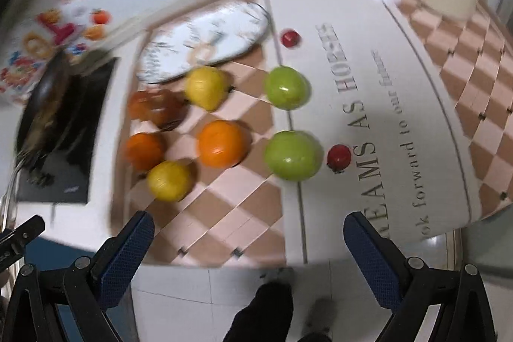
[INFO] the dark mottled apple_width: 6 centimeters.
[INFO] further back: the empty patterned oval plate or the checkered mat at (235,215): The empty patterned oval plate.
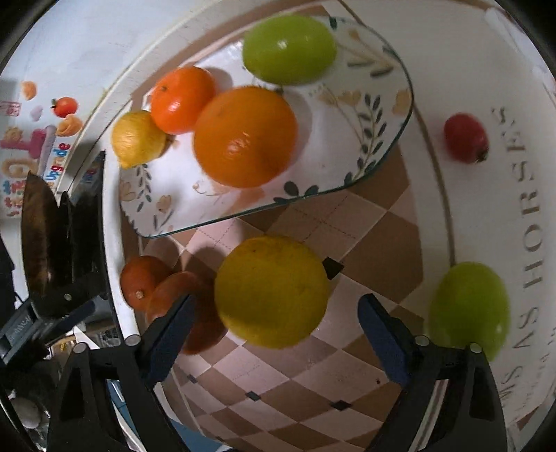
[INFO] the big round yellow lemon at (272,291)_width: 6 centimeters.
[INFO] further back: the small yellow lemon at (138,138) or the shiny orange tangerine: The small yellow lemon.
